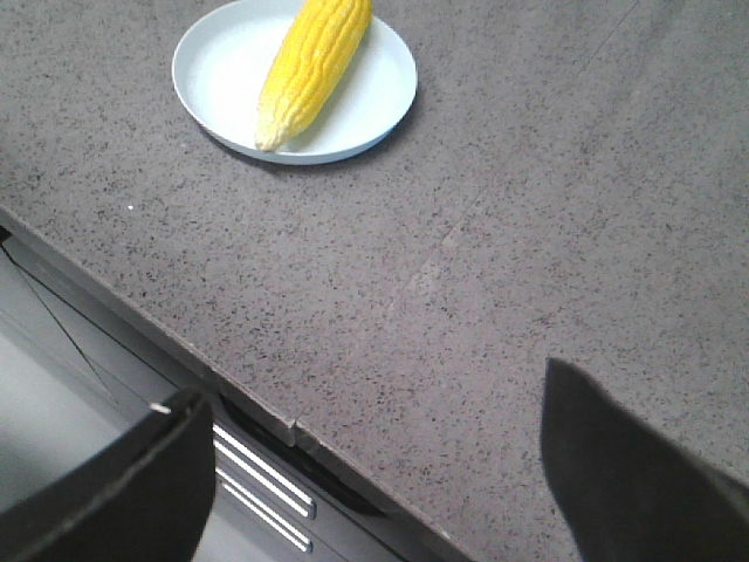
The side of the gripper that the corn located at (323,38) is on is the left.
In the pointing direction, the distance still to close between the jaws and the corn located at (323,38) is 353 mm.
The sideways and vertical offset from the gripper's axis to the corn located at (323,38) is 40 mm to the left and 79 mm up.
